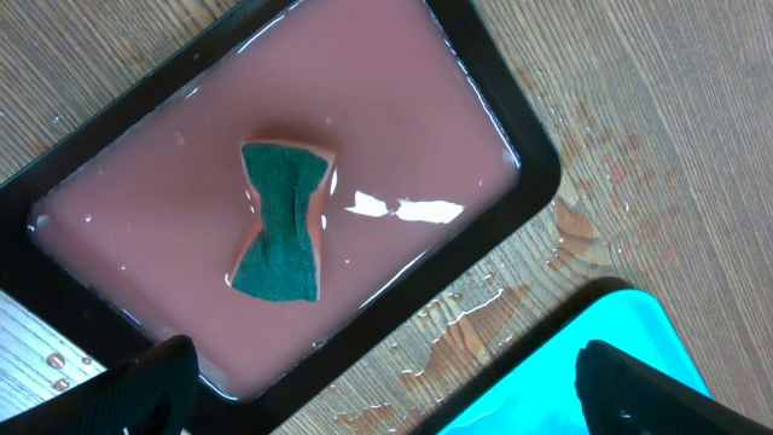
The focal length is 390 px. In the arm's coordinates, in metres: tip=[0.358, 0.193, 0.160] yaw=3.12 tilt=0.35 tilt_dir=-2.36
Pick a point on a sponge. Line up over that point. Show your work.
Sponge: at (274, 273)
Where the gripper would land: (324, 220)
Error right in the picture: about -0.031 m
Error up in the picture: about -0.025 m
Picture right, in the arm's axes = (cos(yaw), sin(yaw)) = (cos(3.12), sin(3.12)) = (-1.000, 0.022)
Picture up, in the arm's axes = (-sin(yaw), cos(yaw)) = (-0.022, -1.000)
Move = error right * picture right + error up * picture up = -0.031 * (-1.000, 0.022) + (-0.025) * (-0.022, -1.000) = (0.032, 0.024) m
Goal = tip + move = (0.358, 0.193) + (0.032, 0.024) = (0.390, 0.217) m
Length of the move = sqrt(0.032^2 + 0.024^2) = 0.040 m
Lined up already (within 0.02 m)? 0.040 >= 0.02, so no
